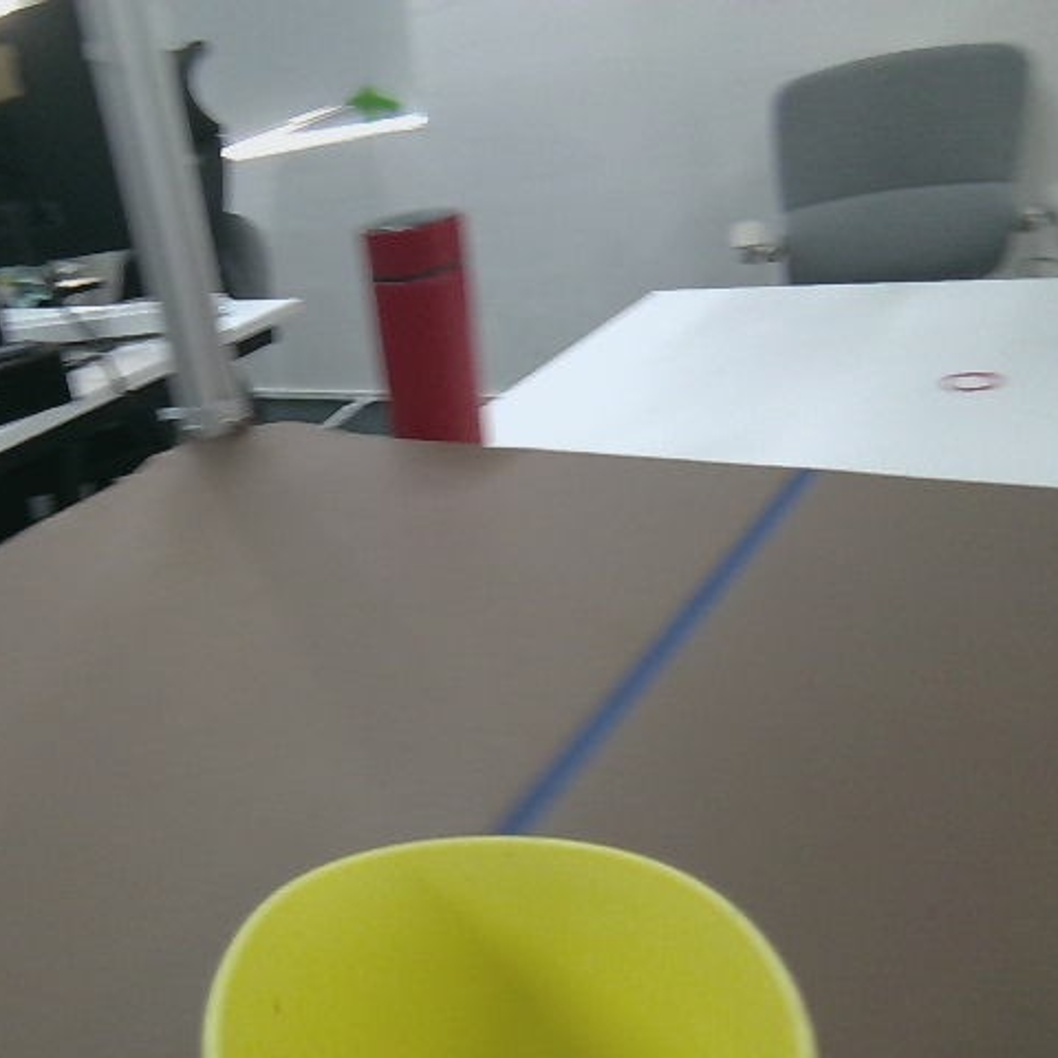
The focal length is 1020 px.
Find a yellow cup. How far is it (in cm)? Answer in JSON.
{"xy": [596, 920], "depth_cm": 16.2}
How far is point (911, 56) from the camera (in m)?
1.53
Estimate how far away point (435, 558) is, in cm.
51.5
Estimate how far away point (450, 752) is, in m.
0.37
